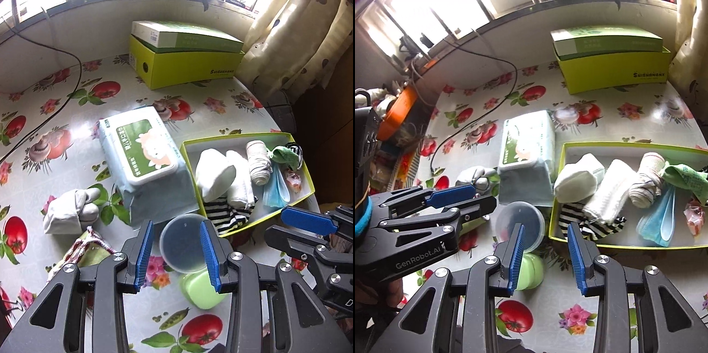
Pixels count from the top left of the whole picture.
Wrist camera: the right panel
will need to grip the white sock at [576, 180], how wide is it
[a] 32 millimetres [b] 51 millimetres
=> b
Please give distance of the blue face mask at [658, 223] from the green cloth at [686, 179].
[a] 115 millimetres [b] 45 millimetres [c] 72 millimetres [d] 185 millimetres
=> c
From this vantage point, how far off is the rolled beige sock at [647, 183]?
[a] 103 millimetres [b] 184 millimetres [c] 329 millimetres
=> b
